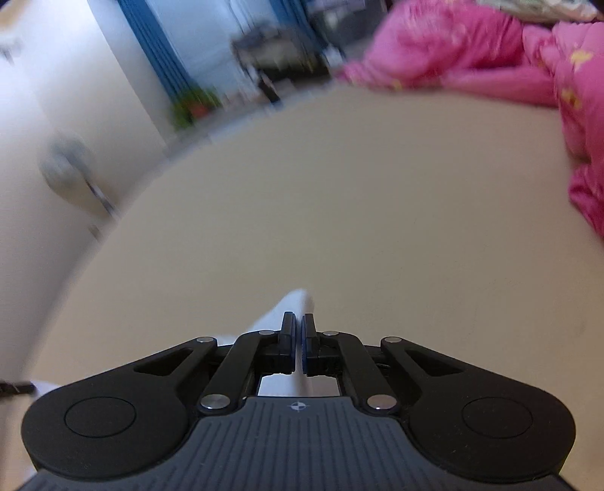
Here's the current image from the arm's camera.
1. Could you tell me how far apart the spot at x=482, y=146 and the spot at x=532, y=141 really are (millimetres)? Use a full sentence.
distance from the spot at x=482, y=146 to the spot at x=532, y=141 is roughly 98 millimetres
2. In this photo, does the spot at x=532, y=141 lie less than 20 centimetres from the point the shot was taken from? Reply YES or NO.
NO.
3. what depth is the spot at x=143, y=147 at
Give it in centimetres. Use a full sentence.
The spot at x=143, y=147 sits 174.8 centimetres from the camera.
